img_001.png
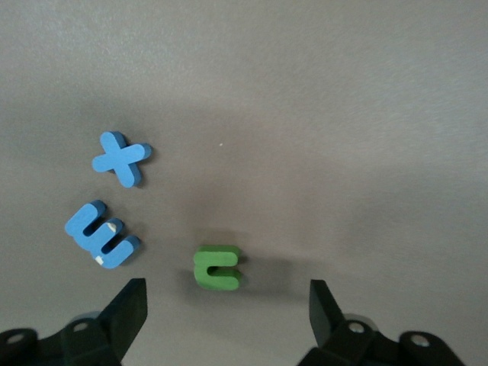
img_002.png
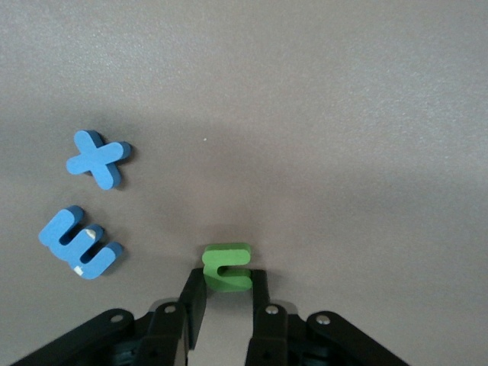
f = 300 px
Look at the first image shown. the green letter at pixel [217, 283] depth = 6.3 in
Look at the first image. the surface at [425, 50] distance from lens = 5.3 in
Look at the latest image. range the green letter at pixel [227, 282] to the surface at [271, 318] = 1.7 in
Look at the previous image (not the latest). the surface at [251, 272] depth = 6.6 in
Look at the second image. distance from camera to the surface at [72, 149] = 5.8 in
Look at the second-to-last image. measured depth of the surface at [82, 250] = 6.8 in
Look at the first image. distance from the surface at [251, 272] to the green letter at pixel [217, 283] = 0.8 in
